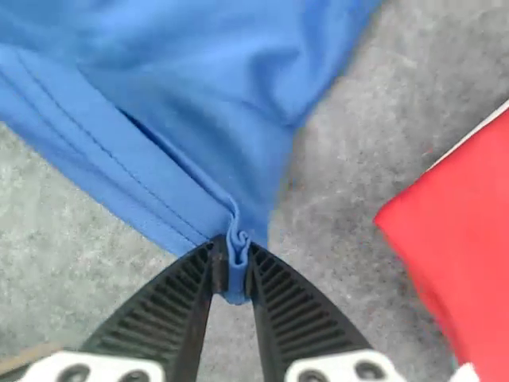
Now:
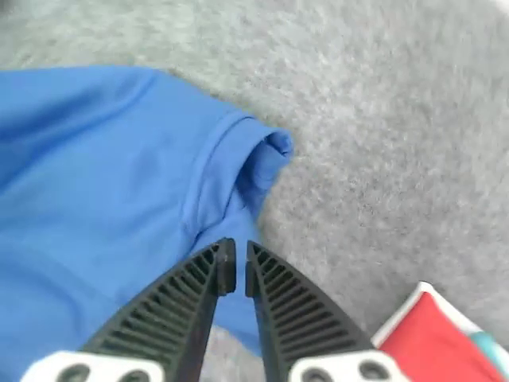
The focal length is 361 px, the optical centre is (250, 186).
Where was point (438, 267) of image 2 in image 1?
out of view
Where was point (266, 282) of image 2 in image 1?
on the gripper
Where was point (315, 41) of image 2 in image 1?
out of view
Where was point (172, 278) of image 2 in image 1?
on the gripper
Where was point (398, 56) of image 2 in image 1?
out of view
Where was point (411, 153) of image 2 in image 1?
out of view
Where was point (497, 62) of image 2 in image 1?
out of view
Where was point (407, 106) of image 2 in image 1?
out of view
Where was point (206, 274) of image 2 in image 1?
on the gripper
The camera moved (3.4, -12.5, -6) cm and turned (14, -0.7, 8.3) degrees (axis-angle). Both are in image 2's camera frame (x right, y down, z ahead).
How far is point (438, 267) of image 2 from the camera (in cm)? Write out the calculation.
Same point in image 1: out of view, so can't triangulate
Estimated depth ≈ 24.9 cm
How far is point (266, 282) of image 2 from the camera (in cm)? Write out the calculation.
Same point in image 1: it moves with the camera, so can't triangulate
Estimated depth ≈ 10.9 cm
